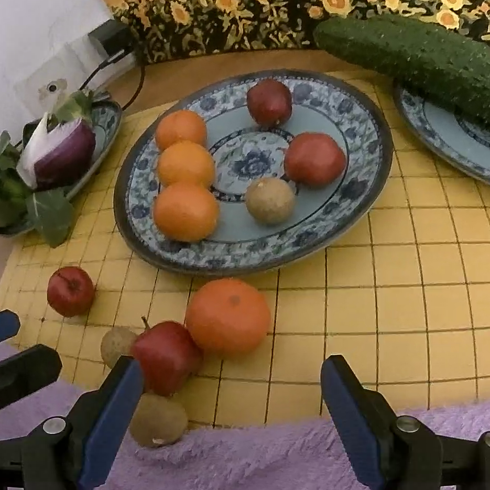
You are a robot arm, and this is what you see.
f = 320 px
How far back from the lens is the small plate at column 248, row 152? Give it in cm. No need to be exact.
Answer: Around 20 cm
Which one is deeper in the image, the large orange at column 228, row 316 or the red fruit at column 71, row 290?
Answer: The red fruit
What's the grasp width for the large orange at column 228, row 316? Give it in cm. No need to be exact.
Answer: Around 3 cm
